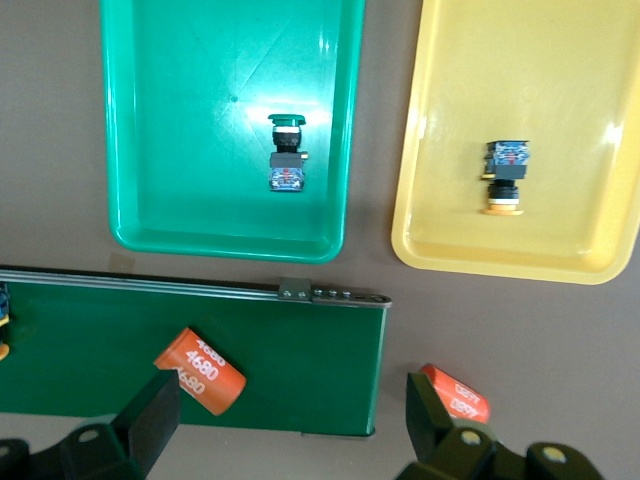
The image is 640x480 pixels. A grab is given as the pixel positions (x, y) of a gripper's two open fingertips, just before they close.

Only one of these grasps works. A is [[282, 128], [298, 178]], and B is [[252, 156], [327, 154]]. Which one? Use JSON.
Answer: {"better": "B", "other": "too_narrow"}

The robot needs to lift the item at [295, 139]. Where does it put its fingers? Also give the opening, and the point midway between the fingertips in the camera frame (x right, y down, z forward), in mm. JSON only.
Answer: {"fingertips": [[261, 153], [318, 151]], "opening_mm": 61, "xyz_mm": [-35, -95, 414]}

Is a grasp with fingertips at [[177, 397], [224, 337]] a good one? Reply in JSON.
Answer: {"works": true}

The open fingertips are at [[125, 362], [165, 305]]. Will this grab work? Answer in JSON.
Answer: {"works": false, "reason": "misses"}

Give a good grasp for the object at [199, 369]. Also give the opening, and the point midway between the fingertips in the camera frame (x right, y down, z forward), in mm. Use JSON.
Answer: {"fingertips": [[176, 395], [235, 346]], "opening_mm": 85, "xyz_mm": [-121, 133, 397]}

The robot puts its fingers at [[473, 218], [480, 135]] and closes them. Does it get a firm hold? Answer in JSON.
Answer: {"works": false, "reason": "slips"}

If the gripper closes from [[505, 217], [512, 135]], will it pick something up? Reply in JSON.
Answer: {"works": true}

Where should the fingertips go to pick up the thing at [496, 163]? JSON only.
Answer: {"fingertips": [[497, 217], [505, 135]]}

